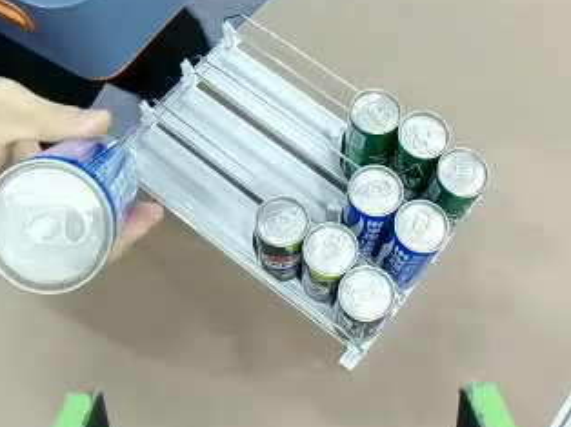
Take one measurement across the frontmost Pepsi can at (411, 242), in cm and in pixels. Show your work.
True span ≈ 4.2 cm
Endpoints: (393, 236), (436, 252)
Span in pixels = √((436 - 393)² + (252 - 236)²) = 46 px
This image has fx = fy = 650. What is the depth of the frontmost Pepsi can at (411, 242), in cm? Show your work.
Distance = focal length × true span / span in pixels = 650 × 4.2 / 46 = 59.3 cm
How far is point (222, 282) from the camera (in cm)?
71.3
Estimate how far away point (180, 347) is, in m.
0.69
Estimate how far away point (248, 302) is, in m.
0.70
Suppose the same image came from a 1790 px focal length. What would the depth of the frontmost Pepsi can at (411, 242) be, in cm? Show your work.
Distance = focal length × true span / span in pixels = 1790 × 4.2 / 46 = 163.4 cm
